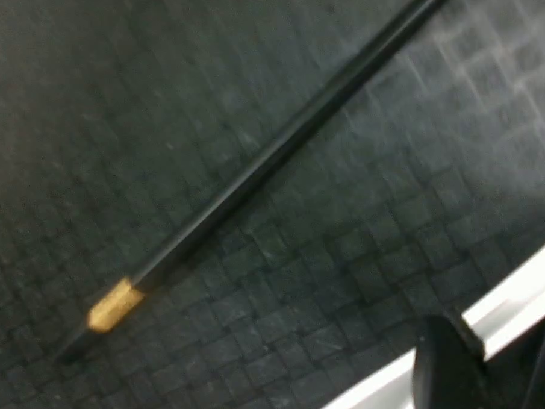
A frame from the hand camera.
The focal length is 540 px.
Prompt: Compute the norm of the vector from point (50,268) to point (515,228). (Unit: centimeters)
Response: 14.6

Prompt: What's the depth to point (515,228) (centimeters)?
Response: 14.3

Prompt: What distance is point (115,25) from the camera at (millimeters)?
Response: 171

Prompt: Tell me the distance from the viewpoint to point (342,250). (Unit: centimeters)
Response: 15.7

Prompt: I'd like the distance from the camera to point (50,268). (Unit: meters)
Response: 0.187

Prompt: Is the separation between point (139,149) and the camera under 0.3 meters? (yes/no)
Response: Yes

